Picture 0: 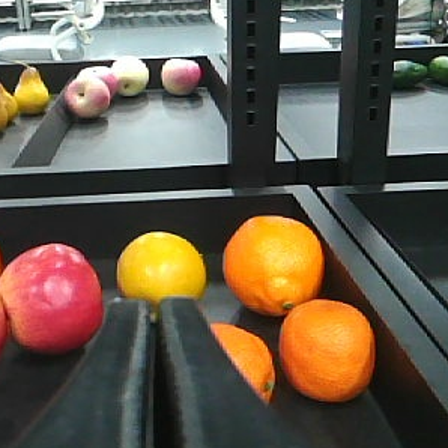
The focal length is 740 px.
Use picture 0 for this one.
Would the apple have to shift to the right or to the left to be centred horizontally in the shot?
right

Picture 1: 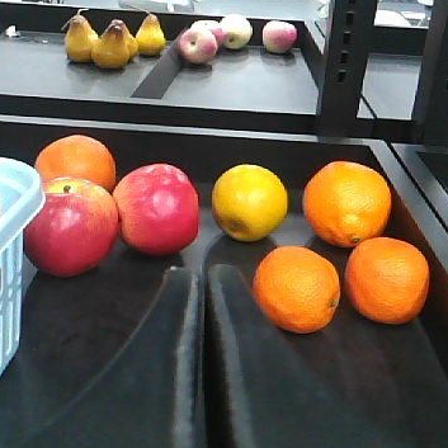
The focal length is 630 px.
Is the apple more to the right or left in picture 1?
left

